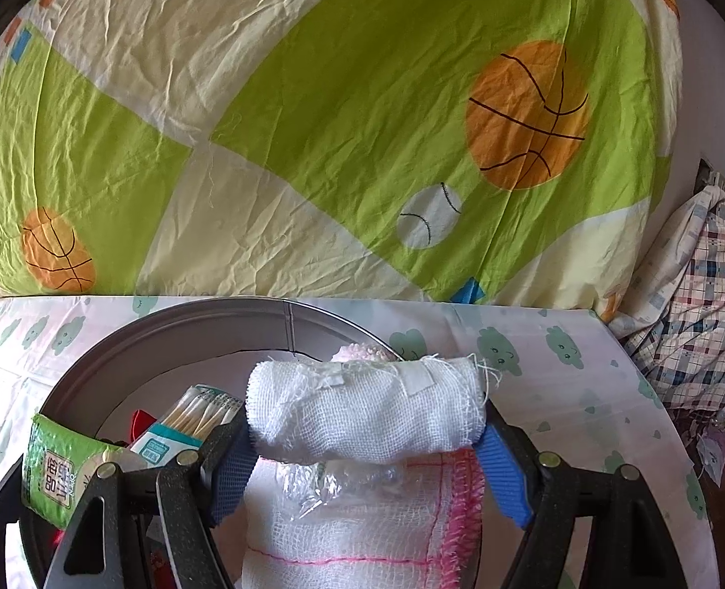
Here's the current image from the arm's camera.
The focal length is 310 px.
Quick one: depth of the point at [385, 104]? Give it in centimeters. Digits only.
22.7
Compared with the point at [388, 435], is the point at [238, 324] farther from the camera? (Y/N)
Y.
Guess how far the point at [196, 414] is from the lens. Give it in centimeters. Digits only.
15.0
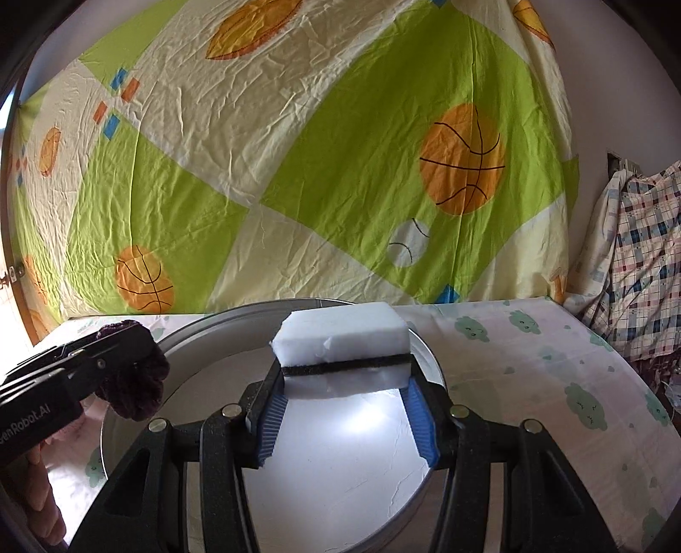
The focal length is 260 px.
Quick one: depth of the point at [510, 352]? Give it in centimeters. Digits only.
26.2
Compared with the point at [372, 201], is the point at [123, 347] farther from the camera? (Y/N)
N.
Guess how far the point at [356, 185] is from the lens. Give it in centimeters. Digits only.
33.3
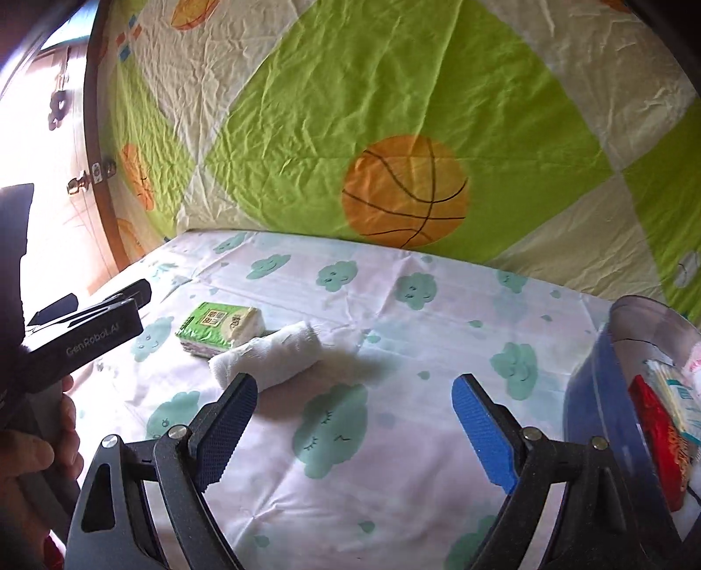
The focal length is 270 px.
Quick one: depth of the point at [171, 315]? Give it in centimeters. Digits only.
25.2
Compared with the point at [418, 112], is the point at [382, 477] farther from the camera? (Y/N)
N.
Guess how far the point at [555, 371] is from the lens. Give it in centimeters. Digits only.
17.8
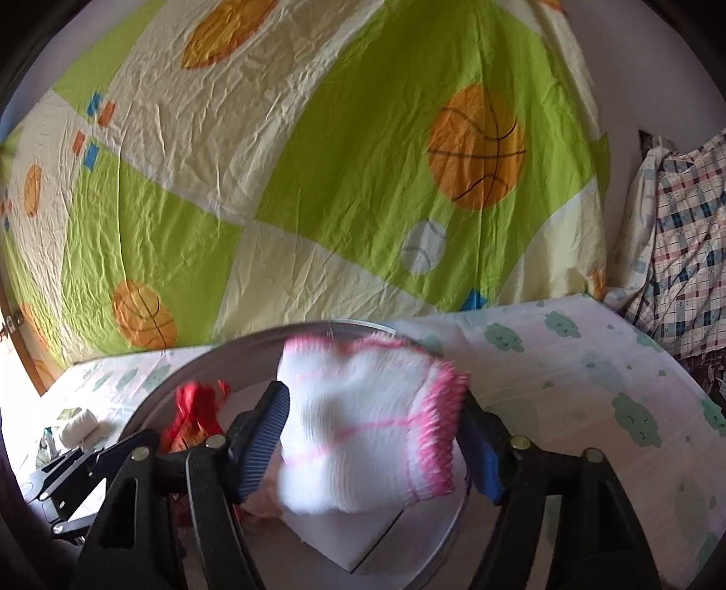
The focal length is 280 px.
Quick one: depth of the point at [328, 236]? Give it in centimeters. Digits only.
34.1
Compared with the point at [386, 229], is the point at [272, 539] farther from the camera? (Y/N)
N.
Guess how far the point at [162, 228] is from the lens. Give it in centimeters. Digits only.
28.9
